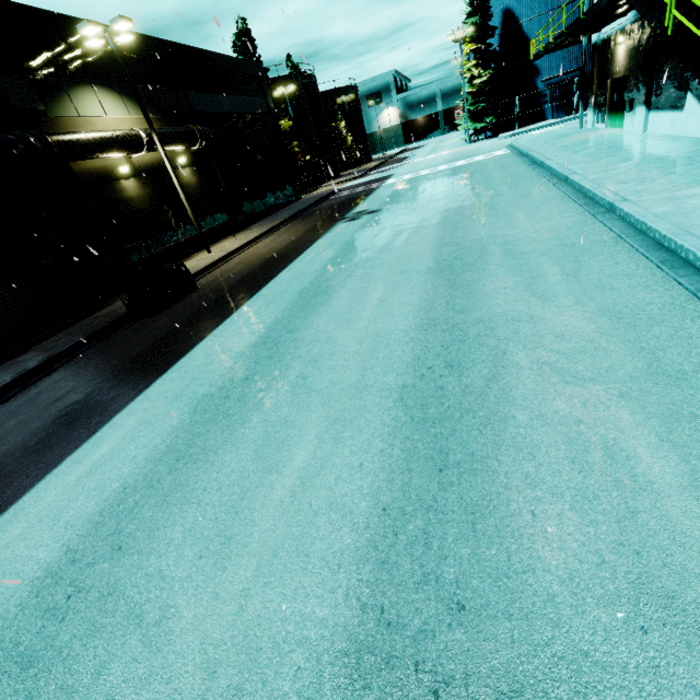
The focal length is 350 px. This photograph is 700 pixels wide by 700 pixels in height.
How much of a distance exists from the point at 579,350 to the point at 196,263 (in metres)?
17.9

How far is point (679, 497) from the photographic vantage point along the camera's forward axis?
2938 millimetres

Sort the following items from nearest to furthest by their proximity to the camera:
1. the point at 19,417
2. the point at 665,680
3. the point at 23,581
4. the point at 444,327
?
the point at 665,680, the point at 23,581, the point at 444,327, the point at 19,417

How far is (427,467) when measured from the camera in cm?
386

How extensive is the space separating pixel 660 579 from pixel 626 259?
20.5 feet

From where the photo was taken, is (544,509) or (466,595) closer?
(466,595)

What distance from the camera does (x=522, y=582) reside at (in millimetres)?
2715

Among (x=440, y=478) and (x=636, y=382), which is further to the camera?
(x=636, y=382)

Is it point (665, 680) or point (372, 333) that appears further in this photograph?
point (372, 333)

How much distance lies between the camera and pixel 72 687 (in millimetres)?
2916

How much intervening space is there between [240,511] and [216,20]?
14.4 feet

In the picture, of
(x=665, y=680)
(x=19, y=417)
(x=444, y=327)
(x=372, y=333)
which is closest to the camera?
(x=665, y=680)

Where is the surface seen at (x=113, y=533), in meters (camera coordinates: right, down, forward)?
(-2.87, 2.22, 4.25)

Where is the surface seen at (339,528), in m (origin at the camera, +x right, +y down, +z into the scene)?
(-0.10, 1.79, 3.51)

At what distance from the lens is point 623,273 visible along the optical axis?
631cm

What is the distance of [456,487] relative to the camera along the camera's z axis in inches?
140

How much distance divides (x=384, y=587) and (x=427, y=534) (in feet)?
1.94

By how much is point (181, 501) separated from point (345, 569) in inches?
95.4

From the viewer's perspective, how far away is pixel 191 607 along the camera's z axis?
127 inches

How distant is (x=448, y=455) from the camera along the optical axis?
3920 millimetres

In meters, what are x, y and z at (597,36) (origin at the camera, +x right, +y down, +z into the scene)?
(14.45, -18.28, 20.42)

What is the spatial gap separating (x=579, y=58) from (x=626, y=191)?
124ft

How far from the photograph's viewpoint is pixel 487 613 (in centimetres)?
261
